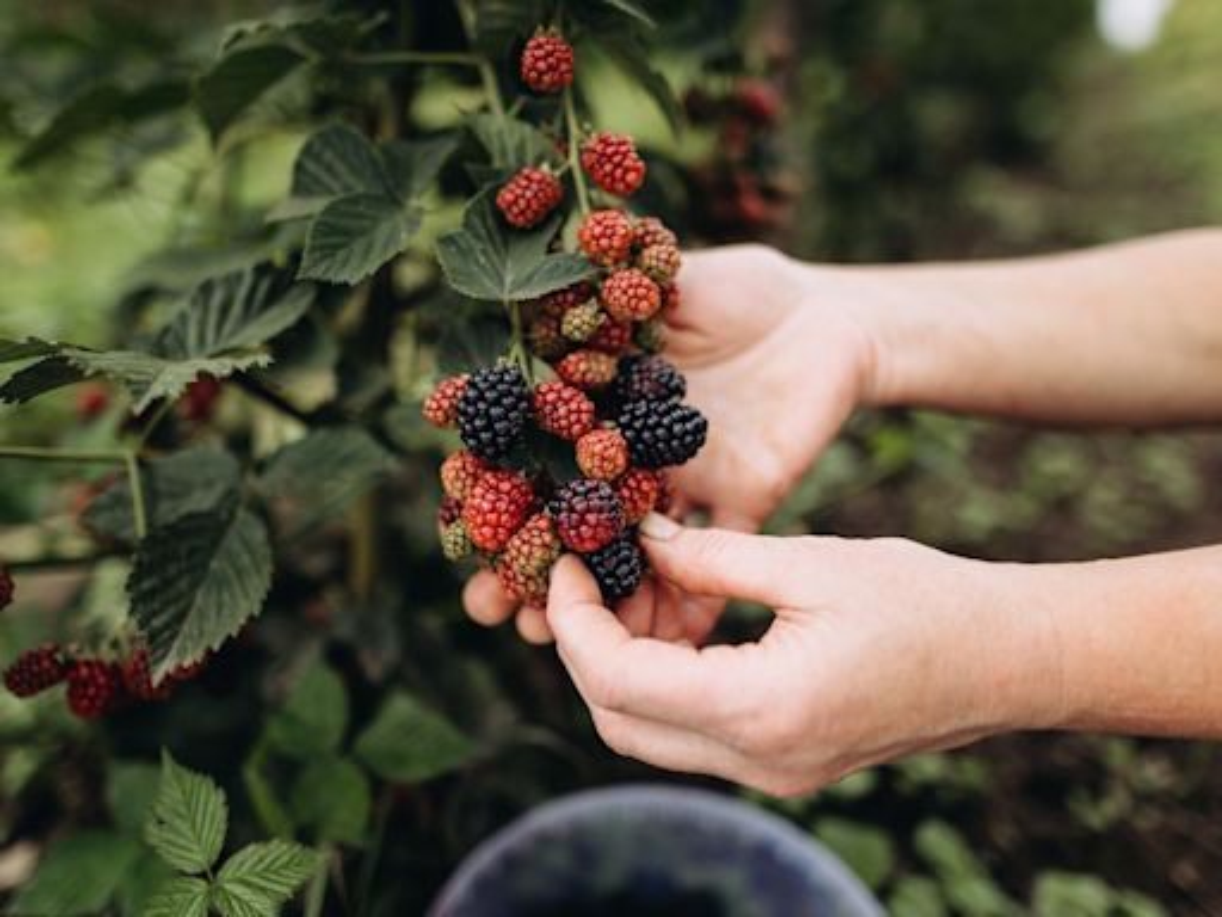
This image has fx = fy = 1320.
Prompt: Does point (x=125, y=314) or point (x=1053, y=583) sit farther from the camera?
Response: point (x=125, y=314)

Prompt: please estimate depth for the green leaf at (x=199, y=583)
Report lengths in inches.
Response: 15.0 inches

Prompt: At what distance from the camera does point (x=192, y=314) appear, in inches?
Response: 15.4 inches

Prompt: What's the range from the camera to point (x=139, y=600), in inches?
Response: 14.6 inches

